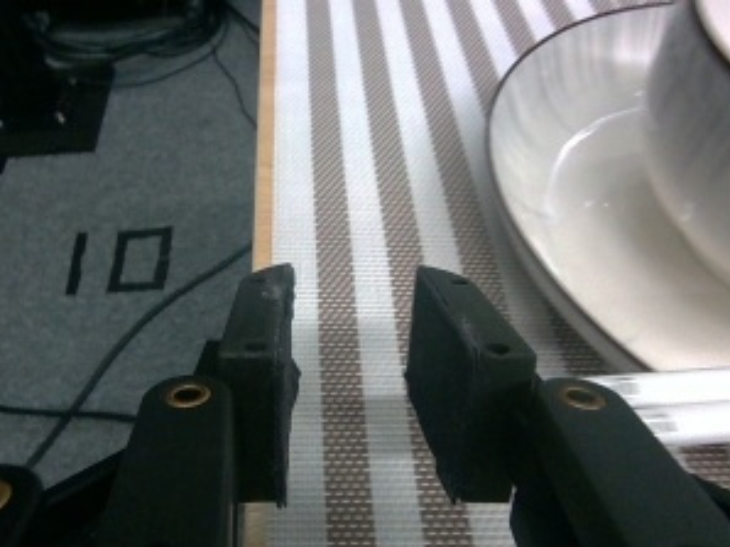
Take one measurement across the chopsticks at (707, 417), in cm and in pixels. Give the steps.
Actual size ≈ 1.2 cm
Edges: (705, 372), (709, 443)
Size in the image = √((709 - 705)² + (443 - 372)²) = 71 px
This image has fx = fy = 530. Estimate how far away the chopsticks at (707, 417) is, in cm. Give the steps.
Distance = focal length × actual size / size in the image = 530 × 1.2 / 71 = 9.0 cm
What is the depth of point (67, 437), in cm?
79.9
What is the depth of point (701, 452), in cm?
12.1
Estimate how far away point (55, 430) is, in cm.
80.7
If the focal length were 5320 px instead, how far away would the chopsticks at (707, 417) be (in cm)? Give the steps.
Distance = focal length × actual size / size in the image = 5320 × 1.2 / 71 = 89.9 cm
